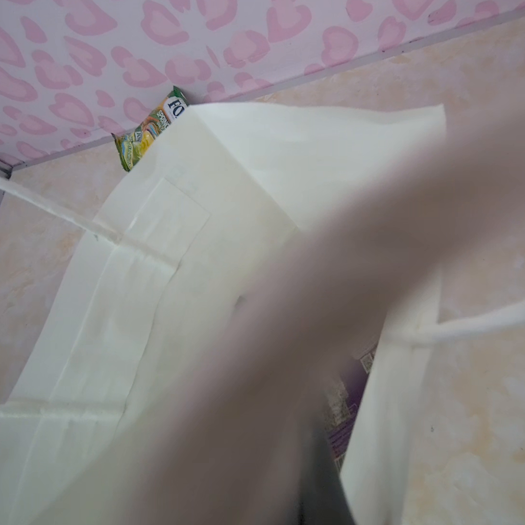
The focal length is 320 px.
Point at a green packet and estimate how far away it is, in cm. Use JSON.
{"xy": [133, 144], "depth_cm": 54.2}
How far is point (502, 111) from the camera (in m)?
0.381
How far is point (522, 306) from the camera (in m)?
0.306
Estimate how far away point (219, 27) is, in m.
0.463
